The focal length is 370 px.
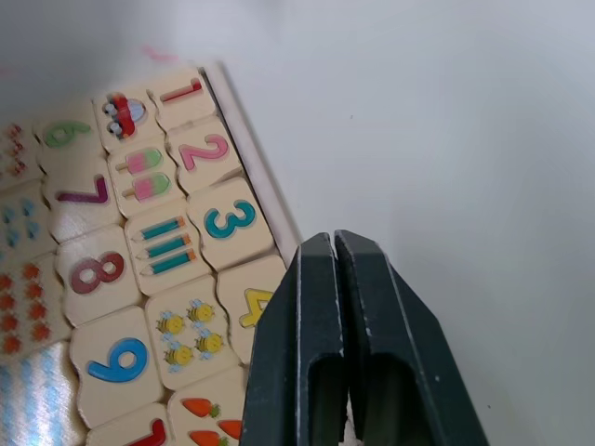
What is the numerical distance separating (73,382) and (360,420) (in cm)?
10.9

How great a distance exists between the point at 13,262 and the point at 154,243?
0.186 ft

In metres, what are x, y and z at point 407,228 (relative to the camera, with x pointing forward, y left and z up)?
(0.150, -0.047, -0.004)

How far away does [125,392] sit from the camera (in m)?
0.12

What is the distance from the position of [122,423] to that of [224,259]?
0.07 meters

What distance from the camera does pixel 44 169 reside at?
0.526ft

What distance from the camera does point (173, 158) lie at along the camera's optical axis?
0.531 ft

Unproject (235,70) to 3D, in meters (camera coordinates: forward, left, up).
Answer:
(0.186, 0.031, 0.078)

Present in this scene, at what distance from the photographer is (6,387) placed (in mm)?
124

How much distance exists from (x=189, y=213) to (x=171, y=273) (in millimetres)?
26

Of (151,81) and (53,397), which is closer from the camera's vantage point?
(53,397)

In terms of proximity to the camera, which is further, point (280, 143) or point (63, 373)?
point (280, 143)

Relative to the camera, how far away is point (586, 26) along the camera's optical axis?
19.9 cm

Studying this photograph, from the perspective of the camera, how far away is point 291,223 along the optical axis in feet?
0.49

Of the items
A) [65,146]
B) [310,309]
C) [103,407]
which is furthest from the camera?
[65,146]

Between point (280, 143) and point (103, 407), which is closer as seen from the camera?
point (103, 407)

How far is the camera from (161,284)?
0.14 meters

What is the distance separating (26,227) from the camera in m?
0.15

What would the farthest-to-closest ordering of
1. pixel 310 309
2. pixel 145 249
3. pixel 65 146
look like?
pixel 65 146 → pixel 145 249 → pixel 310 309

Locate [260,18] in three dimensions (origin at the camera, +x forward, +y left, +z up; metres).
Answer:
(0.203, 0.019, 0.114)

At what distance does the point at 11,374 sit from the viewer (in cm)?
12.5

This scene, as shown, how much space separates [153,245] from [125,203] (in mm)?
24

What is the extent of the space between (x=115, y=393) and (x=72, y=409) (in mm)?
15
